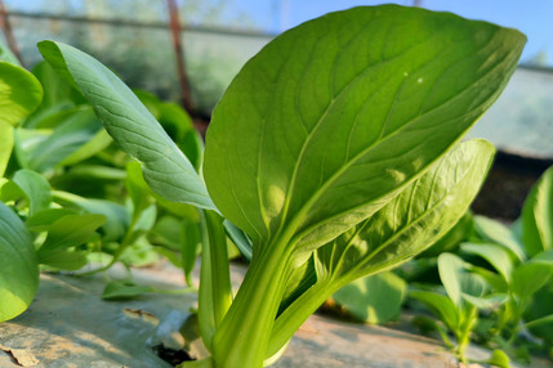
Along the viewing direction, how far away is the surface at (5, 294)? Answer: 27.5 centimetres.
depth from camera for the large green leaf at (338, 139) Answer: 23.9 centimetres from the camera.
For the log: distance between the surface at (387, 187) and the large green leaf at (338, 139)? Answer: ~2.6 centimetres
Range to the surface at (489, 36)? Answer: I'd estimate 21.8 centimetres.
